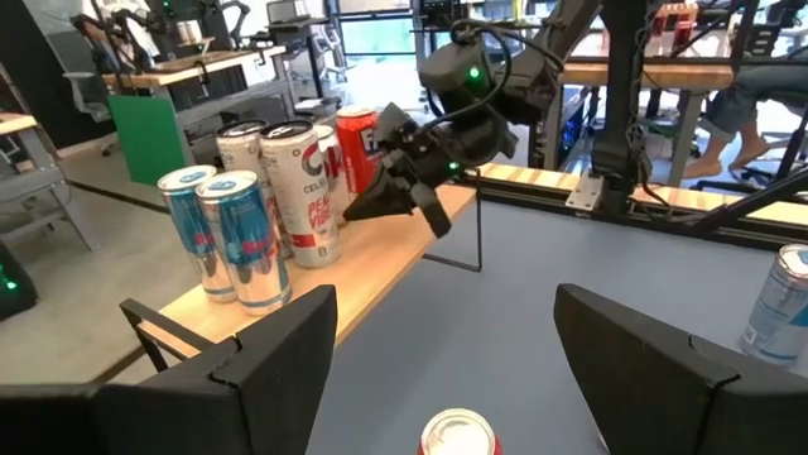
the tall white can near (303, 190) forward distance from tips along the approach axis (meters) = 0.296
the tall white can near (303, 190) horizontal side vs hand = left
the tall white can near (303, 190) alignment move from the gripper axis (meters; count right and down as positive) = (-0.114, 0.044)
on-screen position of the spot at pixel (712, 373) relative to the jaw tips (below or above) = below
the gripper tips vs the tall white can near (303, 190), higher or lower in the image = lower
